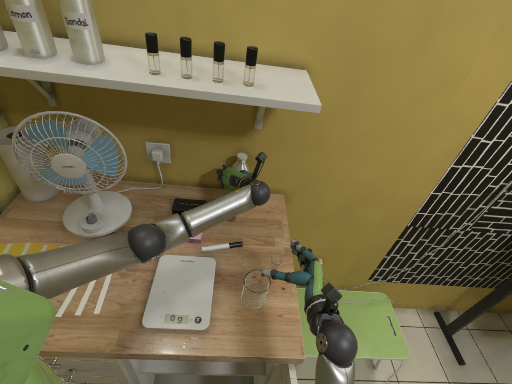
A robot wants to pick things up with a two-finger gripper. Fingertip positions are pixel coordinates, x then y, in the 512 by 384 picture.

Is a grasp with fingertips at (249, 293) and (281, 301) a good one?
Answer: No

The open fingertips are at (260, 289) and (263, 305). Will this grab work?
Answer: Yes

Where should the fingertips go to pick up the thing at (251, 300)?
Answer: [[238, 291], [269, 300]]

